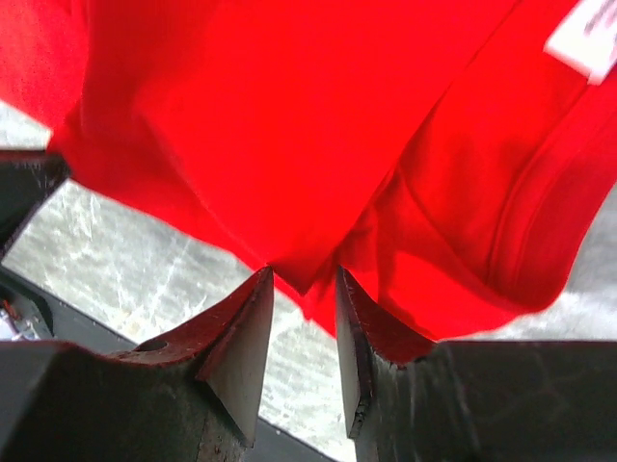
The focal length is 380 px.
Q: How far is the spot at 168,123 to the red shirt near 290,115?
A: About 2.1in.
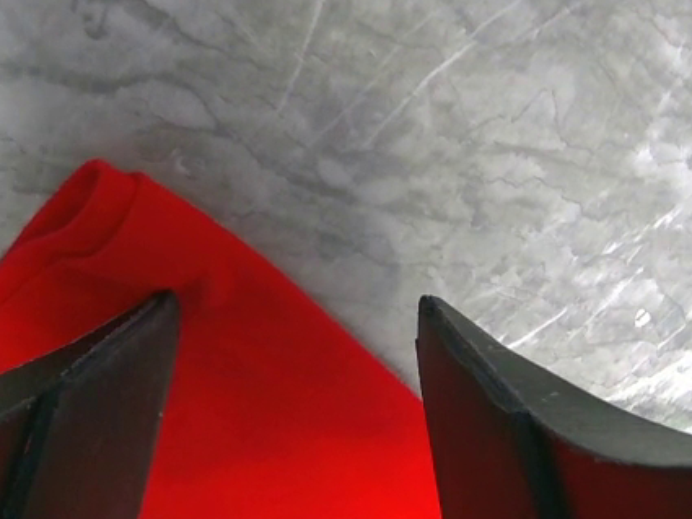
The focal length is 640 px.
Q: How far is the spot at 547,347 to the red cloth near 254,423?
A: About 3.7in.
